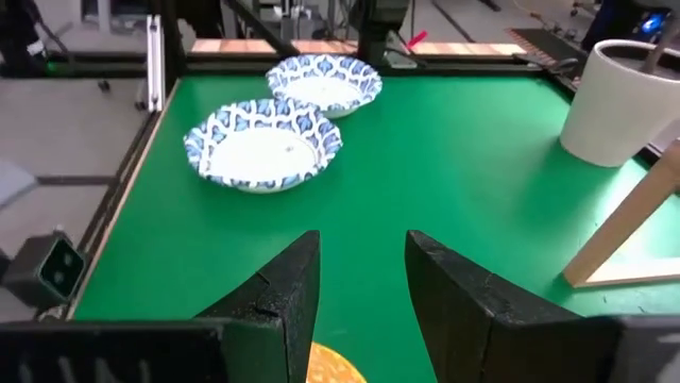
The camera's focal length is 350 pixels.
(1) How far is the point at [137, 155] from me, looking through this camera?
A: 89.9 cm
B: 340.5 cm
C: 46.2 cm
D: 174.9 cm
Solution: C
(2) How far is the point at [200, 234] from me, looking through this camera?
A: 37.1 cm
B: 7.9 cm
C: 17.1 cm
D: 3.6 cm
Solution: A
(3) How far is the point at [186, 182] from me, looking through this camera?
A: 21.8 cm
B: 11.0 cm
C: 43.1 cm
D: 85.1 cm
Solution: C
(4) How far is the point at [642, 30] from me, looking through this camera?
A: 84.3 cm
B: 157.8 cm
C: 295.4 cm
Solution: C
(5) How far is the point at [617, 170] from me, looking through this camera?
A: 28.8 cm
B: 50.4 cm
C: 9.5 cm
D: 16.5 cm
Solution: B
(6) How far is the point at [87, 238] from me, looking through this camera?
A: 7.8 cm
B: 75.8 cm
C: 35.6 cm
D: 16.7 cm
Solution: C
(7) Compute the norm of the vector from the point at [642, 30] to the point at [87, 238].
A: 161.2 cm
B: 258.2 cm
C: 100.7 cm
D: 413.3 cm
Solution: D
